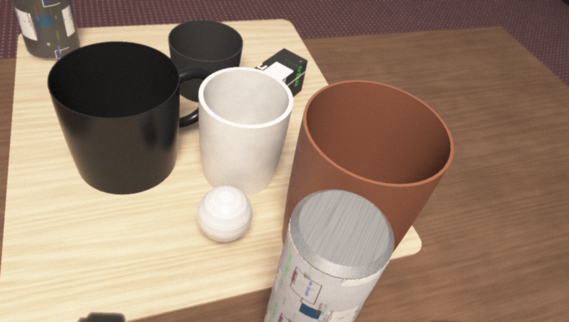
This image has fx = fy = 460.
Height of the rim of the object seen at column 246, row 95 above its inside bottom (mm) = 79
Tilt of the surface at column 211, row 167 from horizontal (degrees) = 86
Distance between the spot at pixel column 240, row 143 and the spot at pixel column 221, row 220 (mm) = 58
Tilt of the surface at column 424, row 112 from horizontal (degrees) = 90
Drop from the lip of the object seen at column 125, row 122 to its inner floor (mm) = 84
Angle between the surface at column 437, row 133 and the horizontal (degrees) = 90
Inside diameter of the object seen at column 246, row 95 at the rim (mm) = 66
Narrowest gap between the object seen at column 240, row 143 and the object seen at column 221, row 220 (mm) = 11
